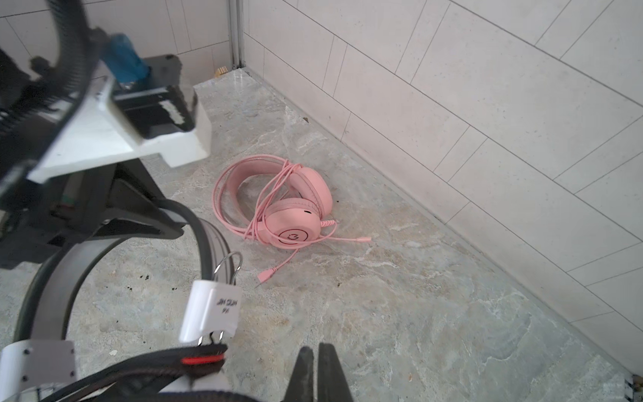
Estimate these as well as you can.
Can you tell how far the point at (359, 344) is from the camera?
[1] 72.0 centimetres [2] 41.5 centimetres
2
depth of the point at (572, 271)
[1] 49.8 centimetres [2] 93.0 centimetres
1
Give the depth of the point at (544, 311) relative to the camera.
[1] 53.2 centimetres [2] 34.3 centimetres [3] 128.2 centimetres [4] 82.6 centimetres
1
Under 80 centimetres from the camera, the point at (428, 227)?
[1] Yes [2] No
1
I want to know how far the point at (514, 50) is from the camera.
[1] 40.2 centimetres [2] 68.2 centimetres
1
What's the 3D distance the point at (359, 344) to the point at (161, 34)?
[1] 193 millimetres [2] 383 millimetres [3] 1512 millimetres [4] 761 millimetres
4
